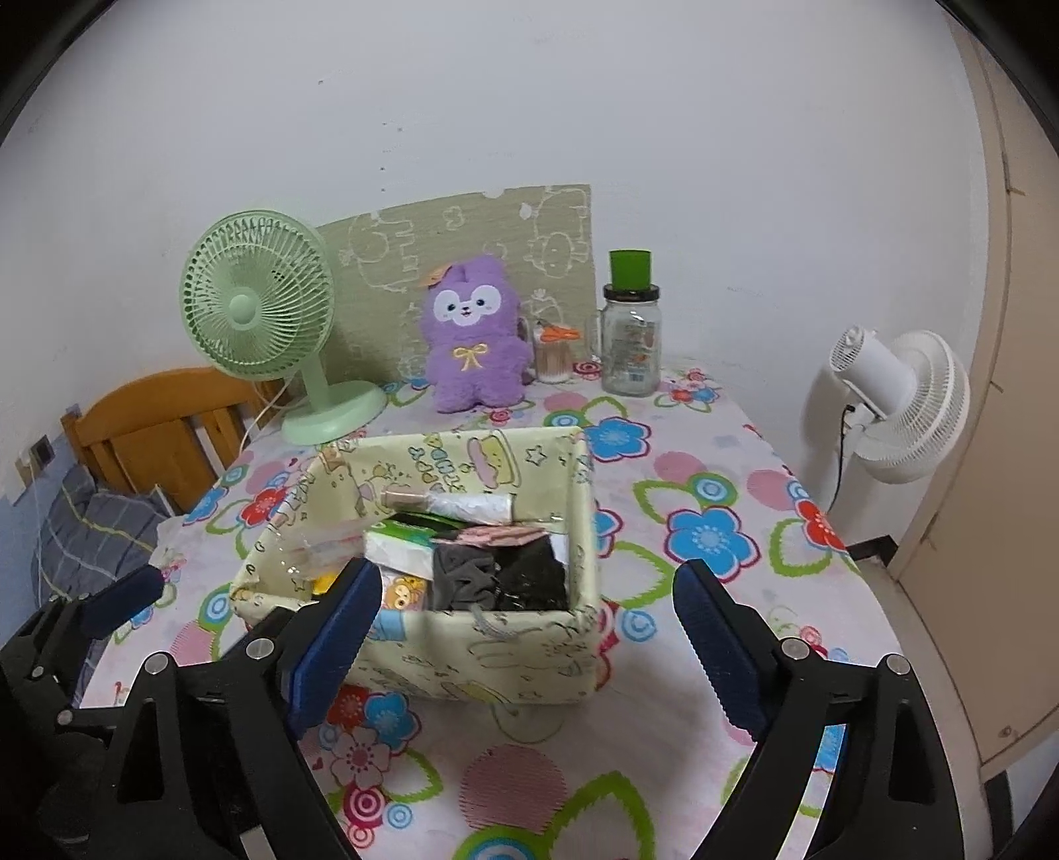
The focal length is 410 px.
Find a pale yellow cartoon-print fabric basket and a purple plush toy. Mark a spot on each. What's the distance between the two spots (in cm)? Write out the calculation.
Pale yellow cartoon-print fabric basket: pixel (463, 661), depth ≈ 17.0 cm
Purple plush toy: pixel (473, 334), depth ≈ 50.0 cm
Offset in the image plane ≈ 25.0 cm
Depth offset = 50.0 - 17.0 = 33.0 cm
Distance = √(offset in the image plane² + depth offset²) = √(25.0² + 33.0²) = 41.4 cm
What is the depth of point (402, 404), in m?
0.576
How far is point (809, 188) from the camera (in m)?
0.453
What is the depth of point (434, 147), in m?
0.456
